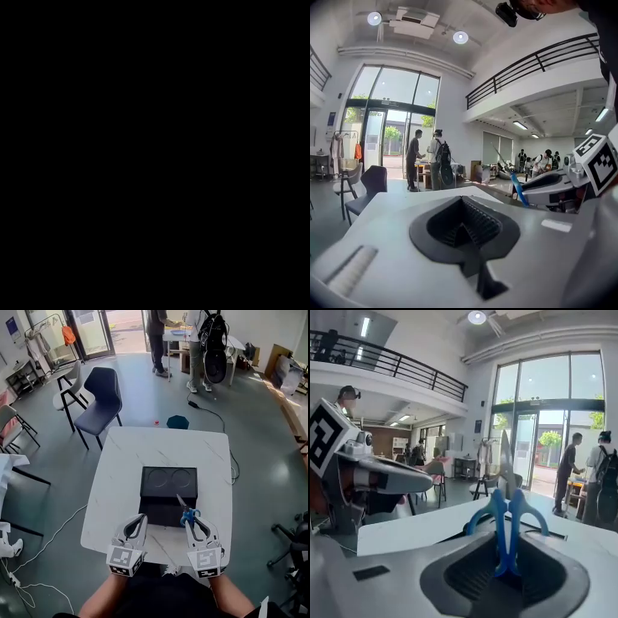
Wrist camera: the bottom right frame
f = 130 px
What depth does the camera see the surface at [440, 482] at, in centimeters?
It's 247.7cm away.
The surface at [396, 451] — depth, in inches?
Around 265.6in.
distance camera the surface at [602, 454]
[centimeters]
Somewhere near 94.7cm.
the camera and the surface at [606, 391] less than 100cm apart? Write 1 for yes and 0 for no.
0
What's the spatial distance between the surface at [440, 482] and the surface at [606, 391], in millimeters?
Approximately 4281mm.
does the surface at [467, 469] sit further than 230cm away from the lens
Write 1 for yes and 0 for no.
1
